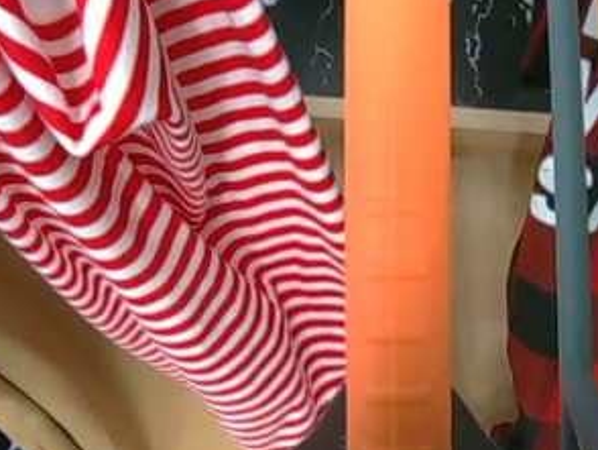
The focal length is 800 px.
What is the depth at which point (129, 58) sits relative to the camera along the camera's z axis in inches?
7.45

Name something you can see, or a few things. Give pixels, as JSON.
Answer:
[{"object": "orange hanger", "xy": [399, 202]}]

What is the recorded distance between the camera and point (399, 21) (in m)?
0.084

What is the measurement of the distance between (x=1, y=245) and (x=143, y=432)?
6.86 inches

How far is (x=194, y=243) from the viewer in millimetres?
264

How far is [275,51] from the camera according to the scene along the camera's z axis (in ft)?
0.754

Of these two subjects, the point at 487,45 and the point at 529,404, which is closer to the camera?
the point at 529,404

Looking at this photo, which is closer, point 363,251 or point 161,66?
point 363,251

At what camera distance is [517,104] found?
23.76 inches

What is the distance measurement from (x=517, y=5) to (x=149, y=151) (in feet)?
1.565

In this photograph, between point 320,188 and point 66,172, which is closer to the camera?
point 66,172

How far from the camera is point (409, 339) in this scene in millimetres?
82

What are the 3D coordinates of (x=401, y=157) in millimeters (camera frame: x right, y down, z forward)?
(11, -7, 83)

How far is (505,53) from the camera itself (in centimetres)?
61.9

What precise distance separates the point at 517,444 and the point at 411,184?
41.1cm

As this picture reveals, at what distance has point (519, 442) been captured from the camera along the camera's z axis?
17.77 inches

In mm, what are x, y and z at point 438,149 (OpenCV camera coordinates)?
(15, -8, 84)

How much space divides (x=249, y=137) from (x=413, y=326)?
0.170m
